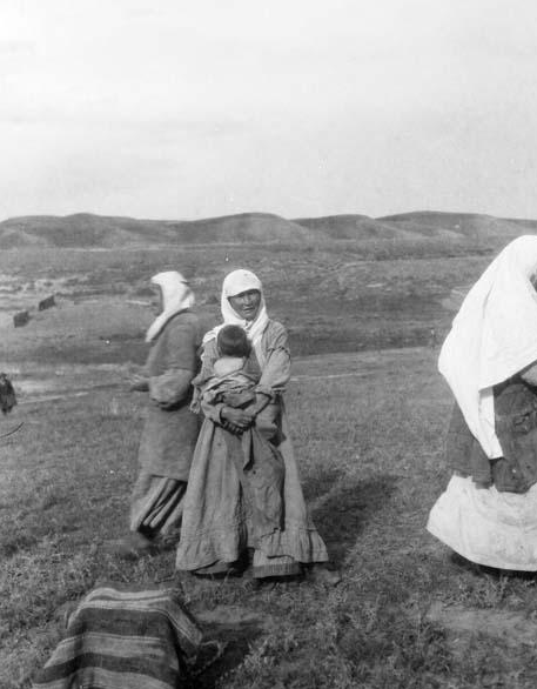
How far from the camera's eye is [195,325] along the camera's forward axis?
5.11 meters

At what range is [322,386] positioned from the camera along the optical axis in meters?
15.0

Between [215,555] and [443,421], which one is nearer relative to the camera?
[215,555]

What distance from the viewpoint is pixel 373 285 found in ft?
105

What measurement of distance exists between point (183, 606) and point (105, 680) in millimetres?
452

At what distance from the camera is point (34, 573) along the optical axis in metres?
5.10

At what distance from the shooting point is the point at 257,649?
3.74m

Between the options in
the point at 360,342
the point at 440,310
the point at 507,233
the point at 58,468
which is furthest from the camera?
the point at 507,233

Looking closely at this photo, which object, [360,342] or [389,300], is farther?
[389,300]

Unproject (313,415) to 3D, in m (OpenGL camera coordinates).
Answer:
(0.62, -0.99, -11.01)

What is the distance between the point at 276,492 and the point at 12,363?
16.7 meters

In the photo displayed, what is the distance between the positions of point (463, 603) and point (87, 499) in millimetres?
3846

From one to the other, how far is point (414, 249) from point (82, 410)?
3438 centimetres

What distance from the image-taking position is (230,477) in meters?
4.73

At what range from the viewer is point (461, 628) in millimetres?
4020

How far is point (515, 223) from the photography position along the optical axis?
62.2m

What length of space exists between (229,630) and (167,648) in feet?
3.20

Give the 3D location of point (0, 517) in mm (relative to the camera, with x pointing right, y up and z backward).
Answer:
(-2242, -1451, -6614)

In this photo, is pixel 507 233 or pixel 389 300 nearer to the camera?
pixel 389 300

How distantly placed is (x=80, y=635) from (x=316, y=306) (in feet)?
86.3

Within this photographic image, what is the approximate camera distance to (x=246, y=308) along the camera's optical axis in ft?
15.5

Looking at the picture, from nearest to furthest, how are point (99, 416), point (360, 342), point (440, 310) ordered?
point (99, 416)
point (360, 342)
point (440, 310)

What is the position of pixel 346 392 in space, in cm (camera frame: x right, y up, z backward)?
(137, -84, -1393)
